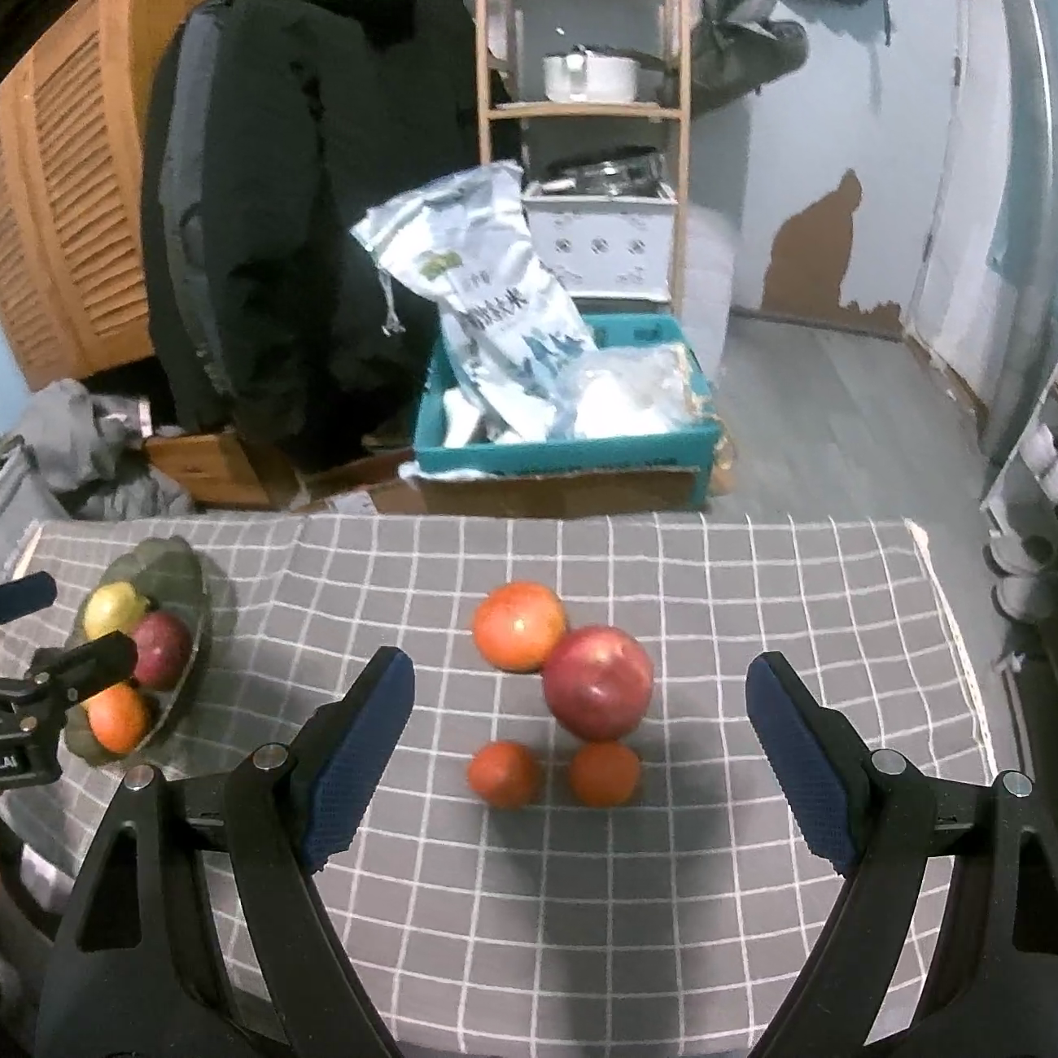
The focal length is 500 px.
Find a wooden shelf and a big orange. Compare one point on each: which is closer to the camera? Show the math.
Wooden shelf: pixel (583, 107), depth ~ 52.7 cm
Big orange: pixel (517, 624), depth ~ 32.6 cm
Comparison: 32.6 < 52.7
Closer: big orange
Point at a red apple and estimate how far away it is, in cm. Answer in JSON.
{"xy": [596, 682], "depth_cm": 28.8}
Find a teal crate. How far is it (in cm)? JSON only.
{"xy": [566, 455], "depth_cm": 54.9}
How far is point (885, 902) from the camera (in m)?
0.041
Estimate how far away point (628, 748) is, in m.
0.293
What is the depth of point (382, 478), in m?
0.856
